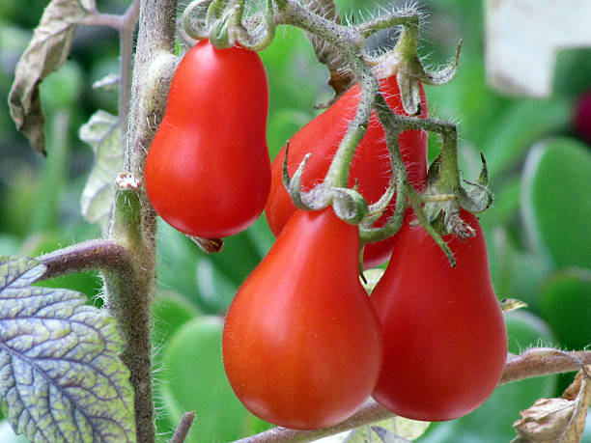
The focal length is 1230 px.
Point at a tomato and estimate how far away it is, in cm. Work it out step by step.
Position in the image: (303, 328)
Edges: (292, 427), (319, 212)
Size in the image = sqrt((319 - 292)**2 + (427 - 212)**2) = 217 px
True size ~ 4.5 cm
Distance from the camera = focal length * true size / size in the image = 1230 * 4.5 / 217 = 25.5 cm
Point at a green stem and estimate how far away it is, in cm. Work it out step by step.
Position in the image: (352, 136)
Edges: (333, 186), (375, 77)
Size in the image = sqrt((375 - 333)**2 + (186 - 77)**2) = 117 px
True size ~ 2.5 cm
Distance from the camera = focal length * true size / size in the image = 1230 * 2.5 / 117 = 26.3 cm
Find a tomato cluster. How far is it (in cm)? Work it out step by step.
Position in the image: (316, 261)
Edges: (174, 78), (455, 417)
Size in the image = sqrt((455 - 174)**2 + (417 - 78)**2) = 440 px
True size ~ 9.5 cm
Distance from the camera = focal length * true size / size in the image = 1230 * 9.5 / 440 = 26.6 cm
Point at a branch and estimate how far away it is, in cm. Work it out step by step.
Position in the image: (87, 259)
Edges: (38, 261), (129, 255)
Size in the image = sqrt((129 - 38)**2 + (261 - 255)**2) = 91 px
True size ~ 2.0 cm
Distance from the camera = focal length * true size / size in the image = 1230 * 2.0 / 91 = 27.0 cm
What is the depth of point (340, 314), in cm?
25.4
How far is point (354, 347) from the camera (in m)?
0.253
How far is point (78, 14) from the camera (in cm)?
34.6
